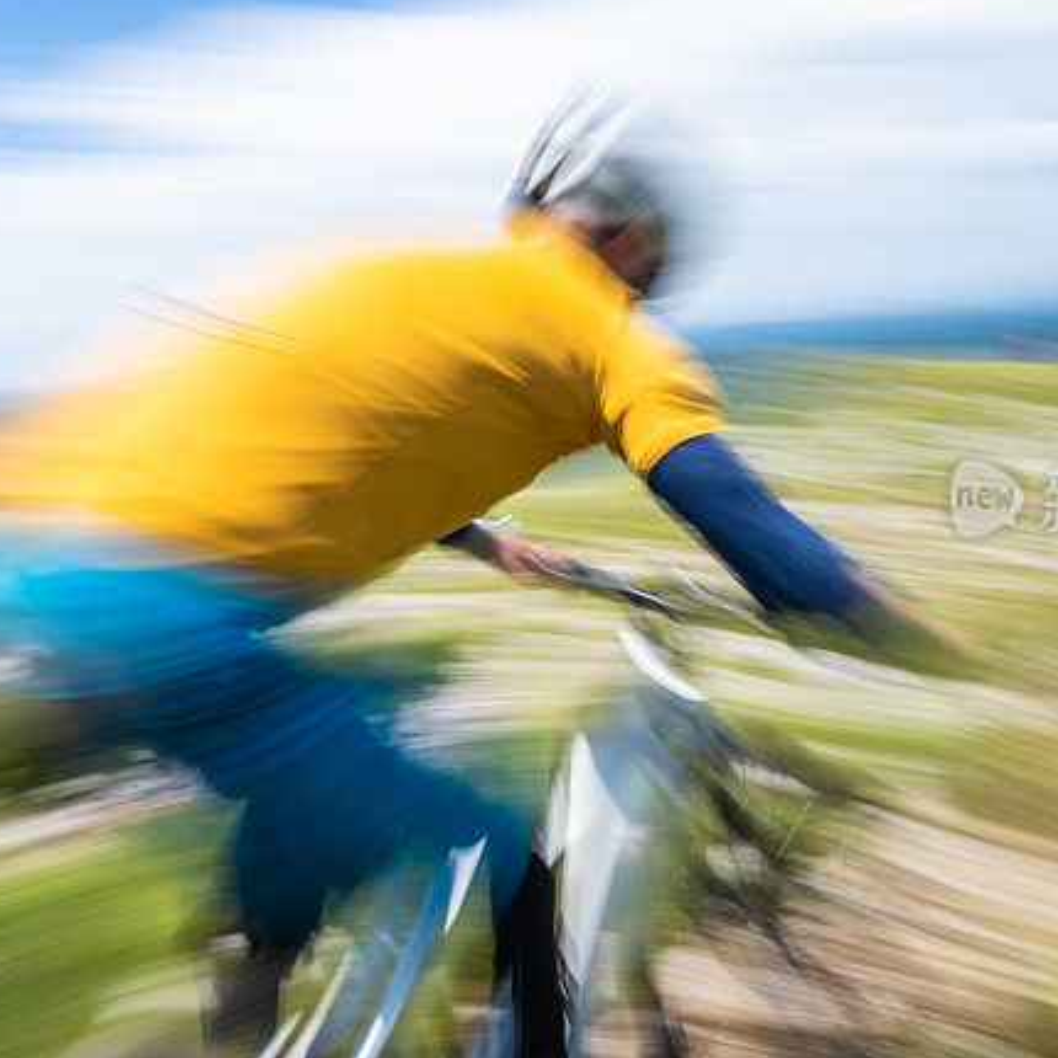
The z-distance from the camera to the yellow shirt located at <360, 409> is 105.3 cm.
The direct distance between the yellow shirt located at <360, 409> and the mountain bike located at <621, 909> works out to 56.7 cm.
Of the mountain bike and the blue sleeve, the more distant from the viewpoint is the mountain bike.
